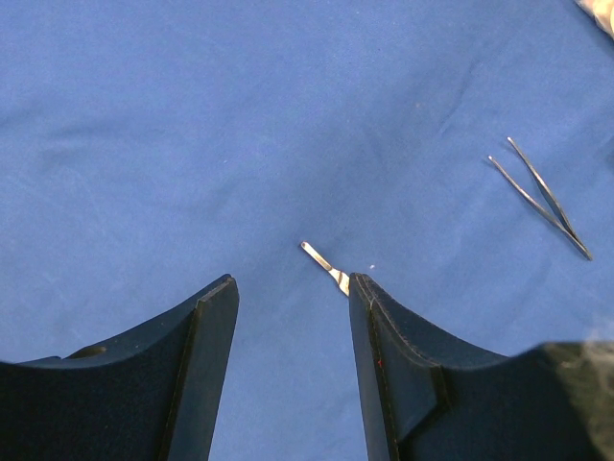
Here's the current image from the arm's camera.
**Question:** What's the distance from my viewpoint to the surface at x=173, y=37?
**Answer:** 8.2 in

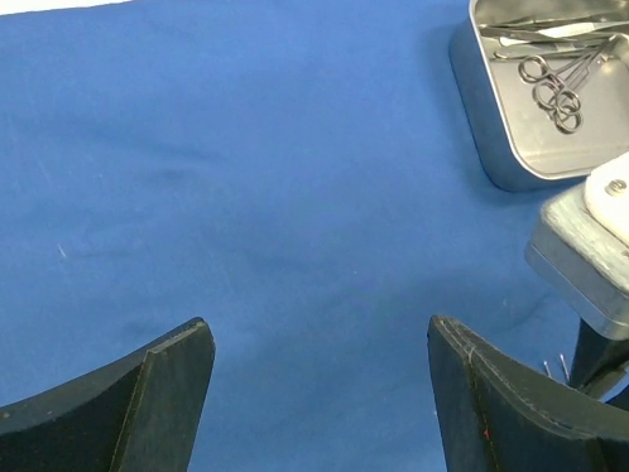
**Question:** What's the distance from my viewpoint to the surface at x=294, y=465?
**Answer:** 11.2 in

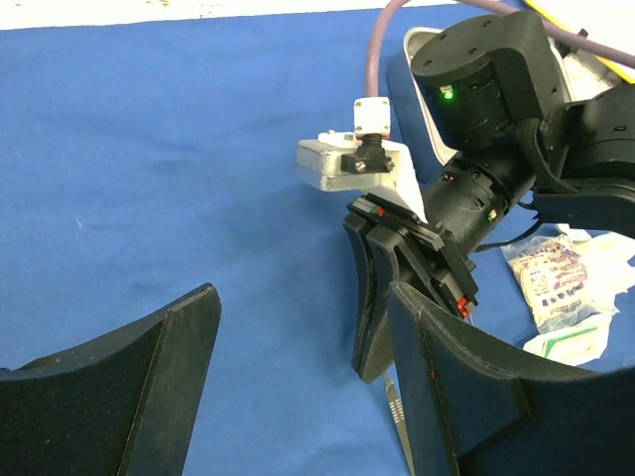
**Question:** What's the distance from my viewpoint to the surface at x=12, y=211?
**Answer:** 10.0 in

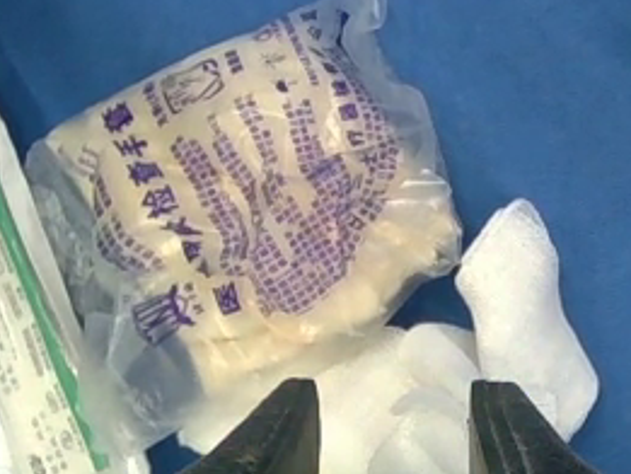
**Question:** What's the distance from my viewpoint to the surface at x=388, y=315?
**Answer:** 8.7 in

